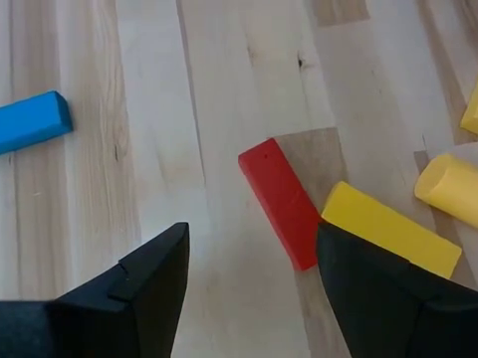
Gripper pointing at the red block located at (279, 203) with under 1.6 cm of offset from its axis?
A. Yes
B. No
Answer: B.
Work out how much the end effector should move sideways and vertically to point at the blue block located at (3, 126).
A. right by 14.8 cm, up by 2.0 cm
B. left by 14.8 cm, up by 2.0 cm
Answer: B.
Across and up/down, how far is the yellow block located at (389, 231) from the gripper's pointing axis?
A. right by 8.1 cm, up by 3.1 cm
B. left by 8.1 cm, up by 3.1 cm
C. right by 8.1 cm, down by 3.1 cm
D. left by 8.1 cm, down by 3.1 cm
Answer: C.
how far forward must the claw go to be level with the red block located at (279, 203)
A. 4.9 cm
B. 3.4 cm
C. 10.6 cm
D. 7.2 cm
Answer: D.
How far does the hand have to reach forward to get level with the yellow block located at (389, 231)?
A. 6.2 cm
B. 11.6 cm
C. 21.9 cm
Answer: A.
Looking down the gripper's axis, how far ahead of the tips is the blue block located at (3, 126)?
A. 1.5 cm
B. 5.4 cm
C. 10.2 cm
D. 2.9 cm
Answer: C.
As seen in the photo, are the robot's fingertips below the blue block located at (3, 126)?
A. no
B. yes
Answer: B.
